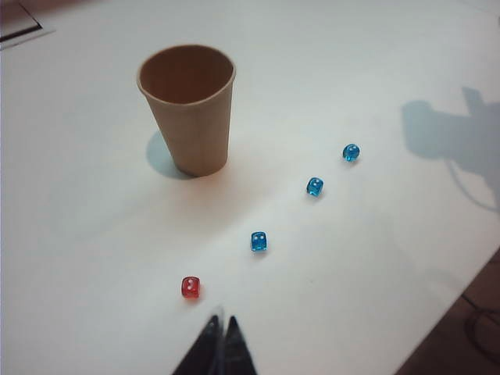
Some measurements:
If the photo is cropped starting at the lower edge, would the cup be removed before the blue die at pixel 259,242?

no

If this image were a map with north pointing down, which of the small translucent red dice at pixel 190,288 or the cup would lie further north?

the small translucent red dice

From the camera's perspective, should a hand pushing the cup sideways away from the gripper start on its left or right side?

right

